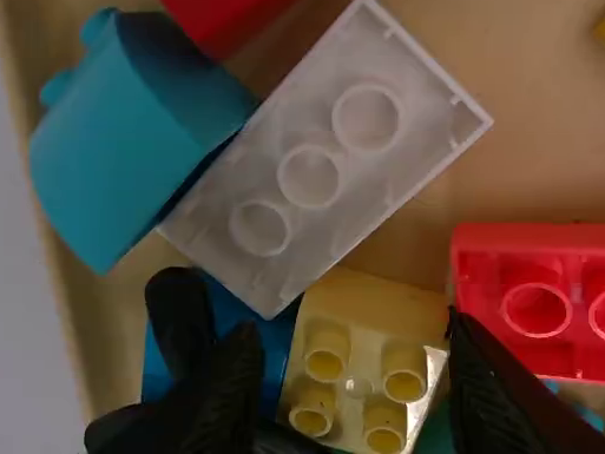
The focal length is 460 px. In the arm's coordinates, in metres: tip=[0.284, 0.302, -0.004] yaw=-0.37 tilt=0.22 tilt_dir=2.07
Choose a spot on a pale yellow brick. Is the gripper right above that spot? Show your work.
Pale yellow brick: pixel (367, 318)
Spot straight below the gripper: (355, 342)
Offset right in the picture ≈ 0.001 m
Offset up in the picture ≈ 0.005 m
Picture right, in the arm's axes = (cos(yaw), sin(yaw)) = (cos(-0.37), sin(-0.37)) = (0.932, -0.362)
Picture up, in the arm's axes = (-sin(yaw), cos(yaw)) = (0.362, 0.932)
Move = offset right * picture right + offset up * picture up = 0.001 * (0.932, -0.362) + 0.005 * (0.362, 0.932) = (0.003, 0.004) m
New position = tip + move = (0.284, 0.302) + (0.003, 0.004) = (0.287, 0.306) m
Distance to move = sqrt(0.003^2 + 0.004^2) = 0.005 m
Lined up (within 0.02 m)? 0.005 < 0.02, so yes
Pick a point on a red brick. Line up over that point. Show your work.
Red brick: pixel (591, 301)
Spot straight below the gripper: (355, 342)
Offset right in the picture ≈ 0.045 m
Offset up in the picture ≈ 0.011 m
Picture right, in the arm's axes = (cos(yaw), sin(yaw)) = (cos(-0.37), sin(-0.37)) = (0.932, -0.362)
Picture up, in the arm's axes = (-sin(yaw), cos(yaw)) = (0.362, 0.932)
Move = offset right * picture right + offset up * picture up = 0.045 * (0.932, -0.362) + 0.011 * (0.362, 0.932) = (0.046, -0.006) m
New position = tip + move = (0.284, 0.302) + (0.046, -0.006) = (0.330, 0.296) m
Distance to move = sqrt(0.046^2 + (-0.006)^2) = 0.046 m
Already lined up (within 0.02 m)? 0.046 >= 0.02, so no
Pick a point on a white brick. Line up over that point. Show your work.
White brick: pixel (326, 153)
Spot straight below the gripper: (355, 342)
Offset right in the picture ≈ -0.006 m
Offset up in the picture ≈ 0.040 m
Picture right, in the arm's axes = (cos(yaw), sin(yaw)) = (cos(-0.37), sin(-0.37)) = (0.932, -0.362)
Picture up, in the arm's axes = (-sin(yaw), cos(yaw)) = (0.362, 0.932)
Move = offset right * picture right + offset up * picture up = -0.006 * (0.932, -0.362) + 0.040 * (0.362, 0.932) = (0.009, 0.039) m
New position = tip + move = (0.284, 0.302) + (0.009, 0.039) = (0.293, 0.341) m
Distance to move = sqrt(0.009^2 + 0.039^2) = 0.040 m
Already lined up (within 0.02 m)? 0.040 >= 0.02, so no
